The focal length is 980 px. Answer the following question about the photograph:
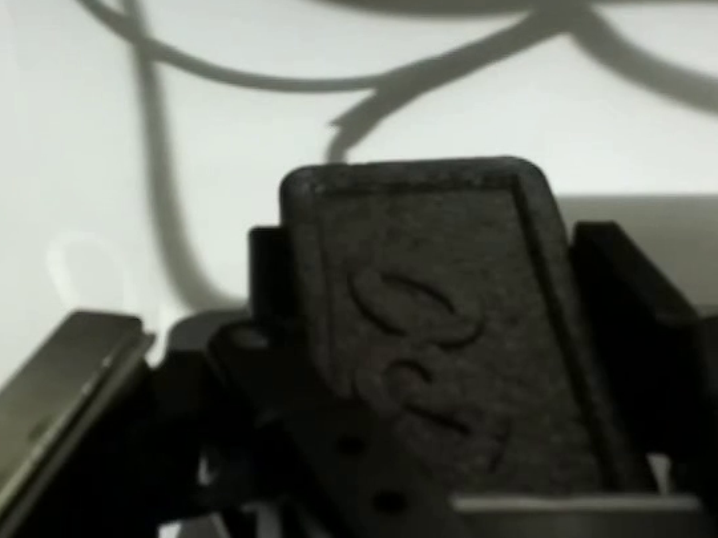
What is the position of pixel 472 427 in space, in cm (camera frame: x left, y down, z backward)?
(-1.6, 2.2, -14.2)

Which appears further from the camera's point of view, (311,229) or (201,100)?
(201,100)

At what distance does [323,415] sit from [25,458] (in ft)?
0.100

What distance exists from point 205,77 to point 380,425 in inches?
10.23

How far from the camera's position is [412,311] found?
0.155 m

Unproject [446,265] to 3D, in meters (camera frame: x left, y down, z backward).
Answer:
(-0.014, -0.001, -0.161)

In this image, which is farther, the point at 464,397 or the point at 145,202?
the point at 145,202

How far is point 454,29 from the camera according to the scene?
371mm

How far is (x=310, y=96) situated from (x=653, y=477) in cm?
21.6

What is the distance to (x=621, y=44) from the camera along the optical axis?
362 mm

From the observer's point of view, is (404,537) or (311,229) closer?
(404,537)

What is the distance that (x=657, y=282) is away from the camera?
0.148 metres

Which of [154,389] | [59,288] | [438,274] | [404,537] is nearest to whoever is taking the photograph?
[404,537]

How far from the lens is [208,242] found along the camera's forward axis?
10.27 inches

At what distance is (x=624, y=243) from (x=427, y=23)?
238 mm

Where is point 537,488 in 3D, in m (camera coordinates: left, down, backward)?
(-0.024, 0.029, -0.136)

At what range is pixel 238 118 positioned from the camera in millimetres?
315

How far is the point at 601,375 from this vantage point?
146mm

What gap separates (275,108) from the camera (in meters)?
0.322

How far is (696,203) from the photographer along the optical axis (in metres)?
0.277

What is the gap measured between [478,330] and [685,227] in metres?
0.134

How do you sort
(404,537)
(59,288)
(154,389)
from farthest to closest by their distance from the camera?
(59,288) > (154,389) > (404,537)

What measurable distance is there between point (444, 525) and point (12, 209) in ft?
0.717
